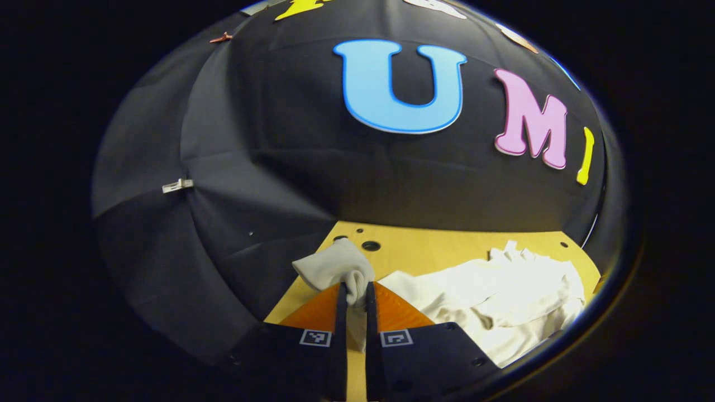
In camera coordinates, the spot at (419, 328) has a depth of 2.5in.
In camera coordinates, the spot at (289, 240) has a depth of 21.7in.
In camera coordinates, the spot at (382, 307) has a depth of 3.8in.
In camera coordinates, the spot at (489, 269) has a depth of 13.2in.
In camera coordinates, the spot at (311, 185) has a depth of 19.9in.
In camera coordinates, the spot at (451, 302) has a depth of 9.4in.
Relative to the camera, the spot at (479, 114) sits at a depth of 12.1in.
